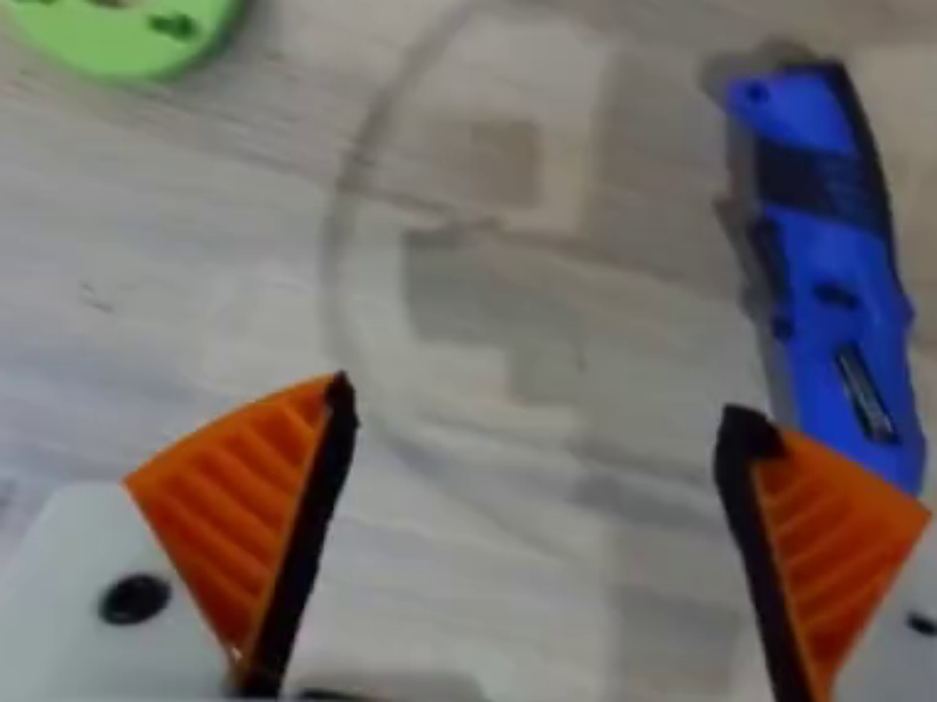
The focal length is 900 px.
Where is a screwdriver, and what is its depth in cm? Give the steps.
Position in the image: (822, 273)
Edge pixels: (774, 296), (896, 270)
Apparent size = sqrt((896 - 774)^2 + (296 - 270)^2) = 125 px
Physical size: about 4.6 cm
Distance = focal length * physical size / apparent size = 900 * 4.6 / 125 = 33.1 cm
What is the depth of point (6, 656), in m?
0.139
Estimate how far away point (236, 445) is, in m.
0.180
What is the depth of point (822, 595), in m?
0.157
